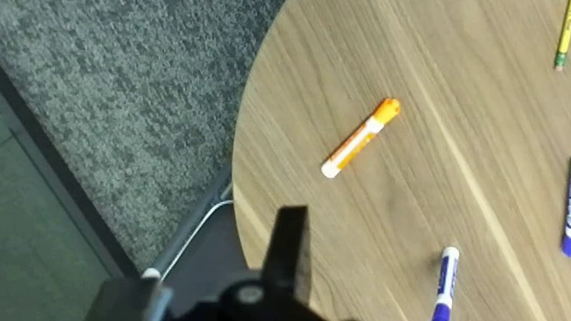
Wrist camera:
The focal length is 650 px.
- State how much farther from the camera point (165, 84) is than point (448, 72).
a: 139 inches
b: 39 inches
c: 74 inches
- b
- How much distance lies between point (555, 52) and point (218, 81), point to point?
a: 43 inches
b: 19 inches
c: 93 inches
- a
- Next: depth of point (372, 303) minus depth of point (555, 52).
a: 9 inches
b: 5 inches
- a
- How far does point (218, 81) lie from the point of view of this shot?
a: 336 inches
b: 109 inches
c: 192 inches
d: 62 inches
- d
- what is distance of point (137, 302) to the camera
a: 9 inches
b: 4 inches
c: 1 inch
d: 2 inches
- b
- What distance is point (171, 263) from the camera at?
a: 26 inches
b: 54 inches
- b
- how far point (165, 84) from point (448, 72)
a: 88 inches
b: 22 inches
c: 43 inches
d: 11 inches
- c
